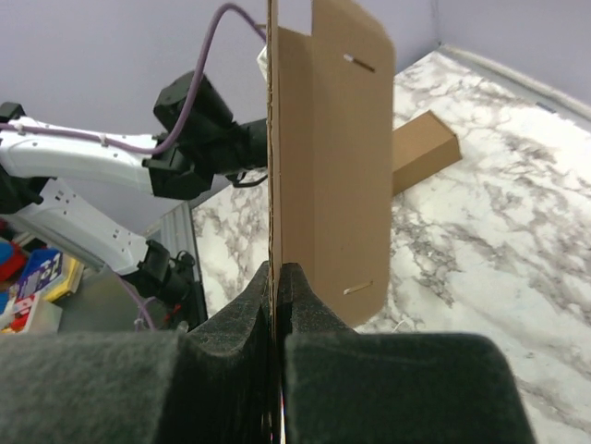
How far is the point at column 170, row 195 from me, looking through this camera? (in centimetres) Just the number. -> 47.1
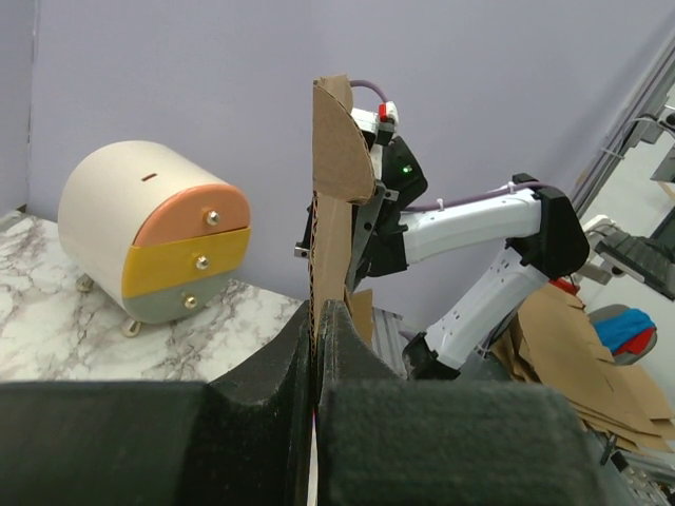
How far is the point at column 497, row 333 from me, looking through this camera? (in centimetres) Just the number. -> 96.9
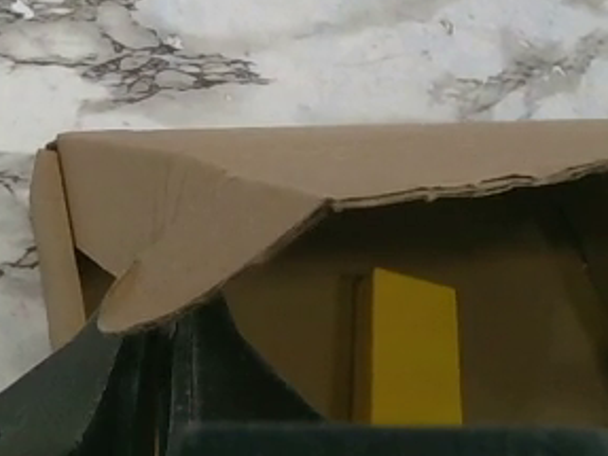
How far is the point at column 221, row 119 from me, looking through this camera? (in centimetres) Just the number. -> 28.9
